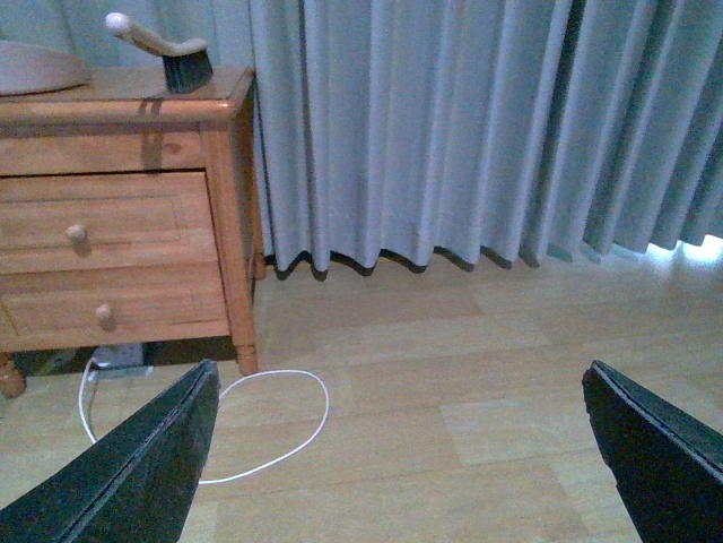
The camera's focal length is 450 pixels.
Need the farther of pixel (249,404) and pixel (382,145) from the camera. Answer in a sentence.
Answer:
I think pixel (382,145).
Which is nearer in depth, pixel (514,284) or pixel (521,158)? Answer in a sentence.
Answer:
Pixel (521,158) is closest.
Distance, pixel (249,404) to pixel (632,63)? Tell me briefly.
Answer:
Around 40.4 in, point to point.
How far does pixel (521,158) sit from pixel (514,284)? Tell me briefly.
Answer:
Around 13.1 in, point to point.
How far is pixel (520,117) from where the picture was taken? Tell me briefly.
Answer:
About 38.2 in.
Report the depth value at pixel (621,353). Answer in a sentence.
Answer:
Its depth is about 37.8 in.
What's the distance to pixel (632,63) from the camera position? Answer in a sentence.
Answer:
The camera is 36.3 in from pixel (632,63).
